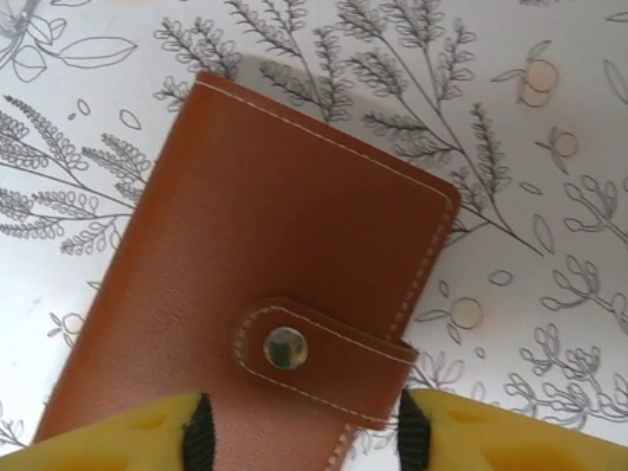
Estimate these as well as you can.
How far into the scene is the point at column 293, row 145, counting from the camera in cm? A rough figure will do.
13

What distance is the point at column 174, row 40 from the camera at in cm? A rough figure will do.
14

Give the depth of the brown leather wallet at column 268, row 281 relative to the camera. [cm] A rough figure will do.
13

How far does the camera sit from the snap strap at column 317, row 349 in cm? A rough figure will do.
13

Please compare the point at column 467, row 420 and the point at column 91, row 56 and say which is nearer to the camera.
point at column 467, row 420

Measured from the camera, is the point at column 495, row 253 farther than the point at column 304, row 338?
yes

